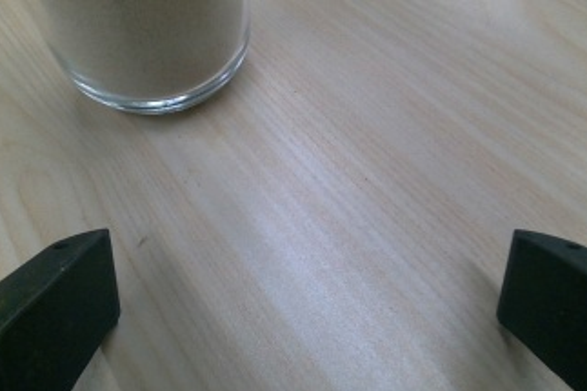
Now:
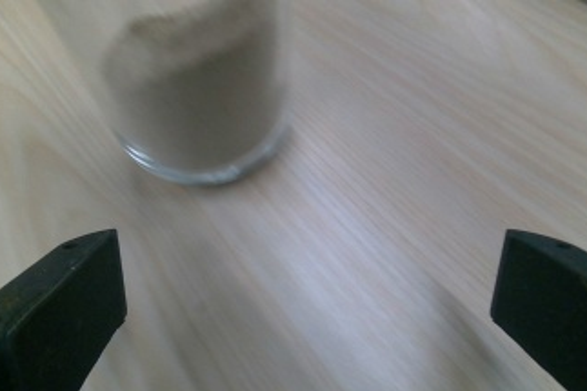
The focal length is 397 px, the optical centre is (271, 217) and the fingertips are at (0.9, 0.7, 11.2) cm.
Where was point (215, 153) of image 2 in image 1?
[164, 81]
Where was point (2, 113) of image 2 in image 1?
out of view
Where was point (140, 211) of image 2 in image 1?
[83, 143]
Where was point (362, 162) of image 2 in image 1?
[324, 100]
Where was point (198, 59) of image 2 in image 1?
out of view
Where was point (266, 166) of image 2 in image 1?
[218, 98]
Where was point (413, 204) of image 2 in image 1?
[378, 145]
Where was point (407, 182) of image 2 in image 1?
[372, 123]
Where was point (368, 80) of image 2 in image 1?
[333, 19]
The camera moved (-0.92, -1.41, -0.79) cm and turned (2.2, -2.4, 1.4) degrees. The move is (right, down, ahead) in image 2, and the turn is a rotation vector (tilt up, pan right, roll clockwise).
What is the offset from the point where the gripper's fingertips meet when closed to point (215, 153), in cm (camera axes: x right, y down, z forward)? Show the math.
In image 1: (164, 81)
Lens distortion: small
Corrected for the turn = (164, 81) rotated by (-2.2, 2.4, -1.4) degrees = (180, 102)
Shift in y = 102 − 153 = -51 px
Pixels from centre = 102 − 217 = -115 px
Depth = (focal length × move down − pixels from centre × move ahead) / shift = (397 × (-1.41) − (-115) × (-0.79)) / (-51) = (-559.77 − 90.85) / (-51) = -650.62 / (-51) = 12.8 cm
Right of the camera = (x − centre x) × depth / focal length = (215 − 271) × 12.8 / 397 = -1.8 cm
Down from the camera = (y − centre y) × depth / focal length = (153 − 217) × 12.8 / 397 = -2.1 cm
From the fingertips = (right, down, depth) − fingertips = (-1.8, -2.1, 12.8) − (0.9, 0.7, 11.2) = (-2.7, -2.8, 1.6) cm
Is that point where the fingertips would close? no
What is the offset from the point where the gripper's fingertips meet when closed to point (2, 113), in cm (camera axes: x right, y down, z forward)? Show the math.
In image 1: out of view, so can't triangulate
Depth ≈ 15.3 cm
Right of the camera ≈ -10.5 cm
Down from the camera ≈ -4.1 cm
From the fingertips = (right, down, depth) − fingertips = (-10.5, -4.1, 15.3) − (0.9, 0.7, 11.2) = (-11.4, -4.8, 4.1) cm
Is that point where the fingertips would close? no
